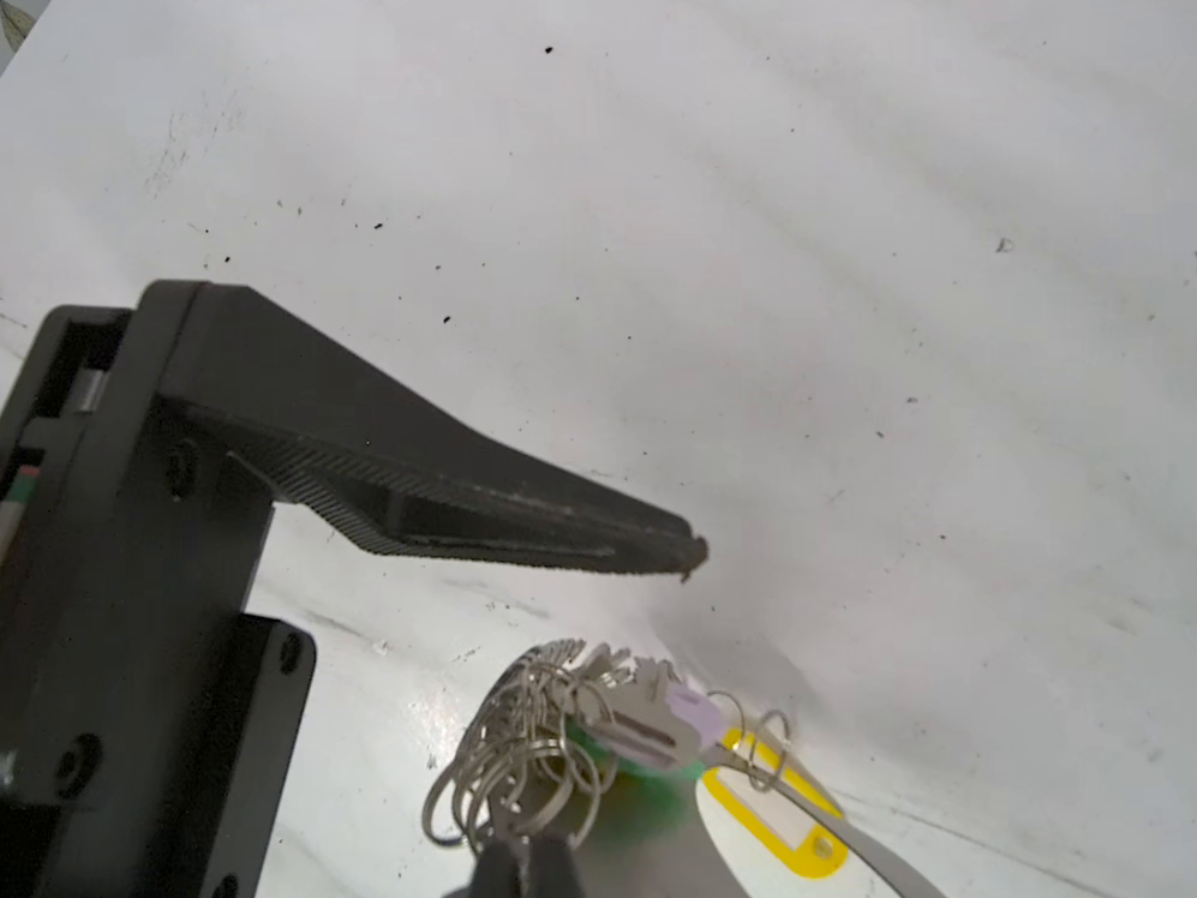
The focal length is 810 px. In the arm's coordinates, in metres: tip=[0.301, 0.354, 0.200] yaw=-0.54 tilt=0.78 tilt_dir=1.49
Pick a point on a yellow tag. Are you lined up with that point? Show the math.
Yellow tag: pixel (767, 815)
Spot straight below the gripper: (739, 721)
Gap right in the picture ≈ 0.007 m
Gap up in the picture ≈ -0.026 m
Picture right, in the arm's axes = (cos(yaw), sin(yaw)) = (cos(-0.54), sin(-0.54)) = (0.858, -0.514)
Picture up, in the arm's axes = (-sin(yaw), cos(yaw)) = (0.514, 0.858)
Move = gap right * picture right + gap up * picture up = 0.007 * (0.858, -0.514) + (-0.026) * (0.514, 0.858) = (-0.007, -0.026) m
Target = tip + move = (0.301, 0.354) + (-0.007, -0.026) = (0.294, 0.328) m
Length of the move = sqrt((-0.007)^2 + (-0.026)^2) = 0.027 m
Lined up (within 0.02 m)? 0.027 >= 0.02, so no
